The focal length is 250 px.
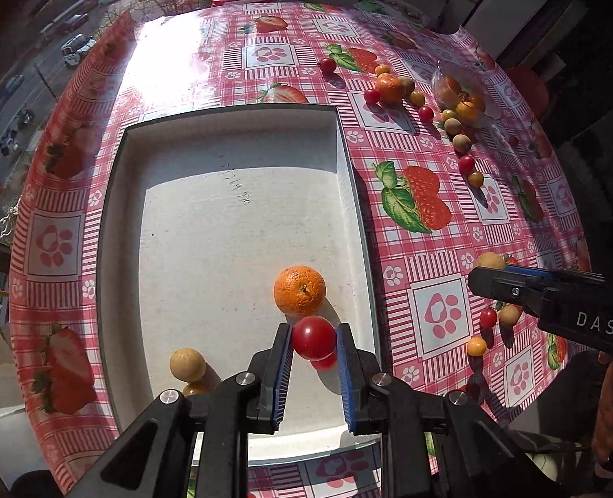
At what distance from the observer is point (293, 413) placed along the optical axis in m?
0.168

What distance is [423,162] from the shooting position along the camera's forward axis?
25.3 centimetres

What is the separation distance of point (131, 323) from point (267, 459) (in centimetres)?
15.2

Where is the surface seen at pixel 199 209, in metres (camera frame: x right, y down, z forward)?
(-0.090, -0.034, 0.197)

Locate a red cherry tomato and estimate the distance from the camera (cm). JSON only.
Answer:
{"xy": [312, 340], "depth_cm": 10.3}

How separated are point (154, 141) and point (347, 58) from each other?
0.282 metres

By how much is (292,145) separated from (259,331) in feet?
0.551

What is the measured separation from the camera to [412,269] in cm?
21.5

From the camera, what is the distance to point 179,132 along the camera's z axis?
0.202 metres

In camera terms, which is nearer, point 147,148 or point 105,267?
point 105,267

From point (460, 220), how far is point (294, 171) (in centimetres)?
18.4

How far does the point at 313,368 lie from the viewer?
180 millimetres

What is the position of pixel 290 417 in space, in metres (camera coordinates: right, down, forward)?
(-0.014, 0.133, 0.167)

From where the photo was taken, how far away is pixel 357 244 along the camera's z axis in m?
0.189

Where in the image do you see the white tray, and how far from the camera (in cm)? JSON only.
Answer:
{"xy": [230, 232], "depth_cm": 19.6}

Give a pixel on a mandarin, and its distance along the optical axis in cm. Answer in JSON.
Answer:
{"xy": [299, 290], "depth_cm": 16.3}

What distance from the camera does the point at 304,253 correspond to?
20.1 centimetres

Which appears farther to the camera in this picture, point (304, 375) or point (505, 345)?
point (505, 345)

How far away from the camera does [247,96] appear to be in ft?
0.799

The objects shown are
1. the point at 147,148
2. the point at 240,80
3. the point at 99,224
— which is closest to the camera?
the point at 99,224

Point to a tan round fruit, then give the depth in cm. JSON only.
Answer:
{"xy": [187, 364], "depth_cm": 14.6}
